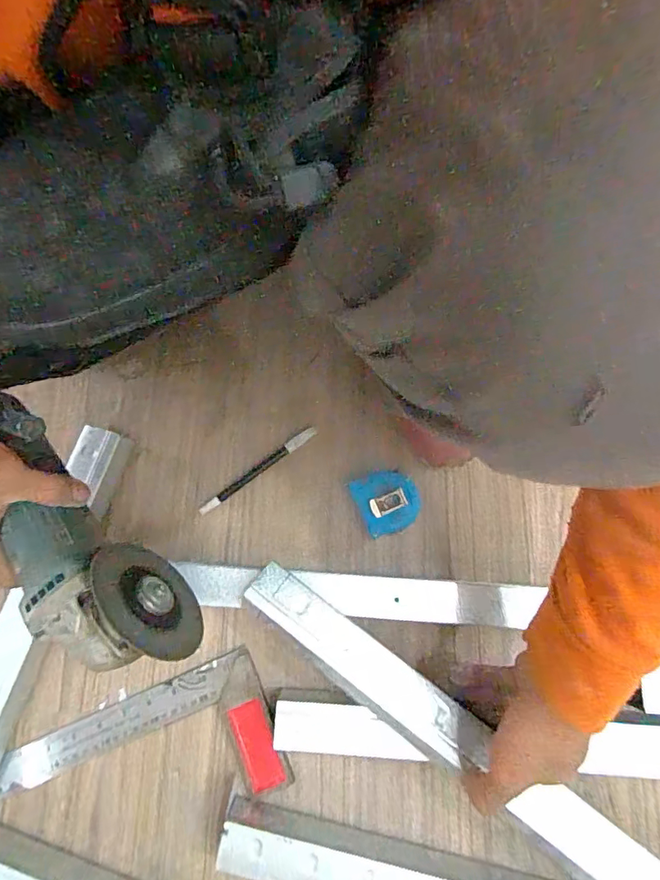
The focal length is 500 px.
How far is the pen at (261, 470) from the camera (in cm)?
51.3
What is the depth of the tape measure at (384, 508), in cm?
48.7
